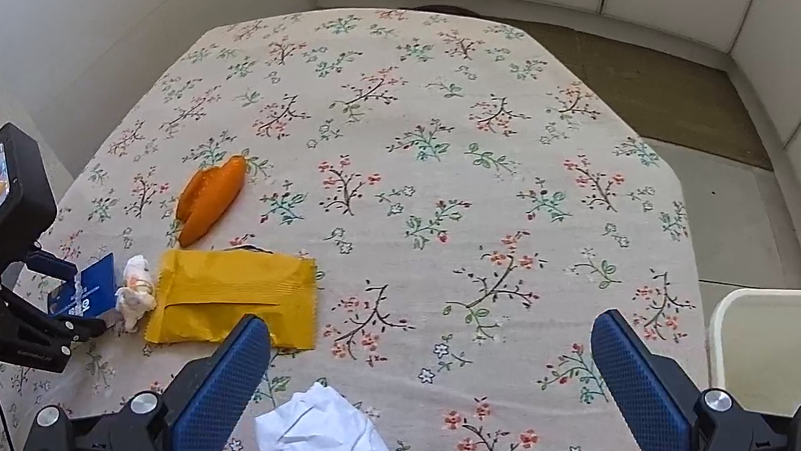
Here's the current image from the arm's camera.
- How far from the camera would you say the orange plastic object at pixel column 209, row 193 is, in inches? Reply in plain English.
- It's about 11 inches away.
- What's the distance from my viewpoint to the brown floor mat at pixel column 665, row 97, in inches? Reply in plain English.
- 31 inches from the camera.
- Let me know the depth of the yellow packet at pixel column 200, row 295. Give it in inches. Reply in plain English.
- About 9 inches.
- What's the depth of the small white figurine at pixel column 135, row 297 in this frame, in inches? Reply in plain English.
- Roughly 9 inches.
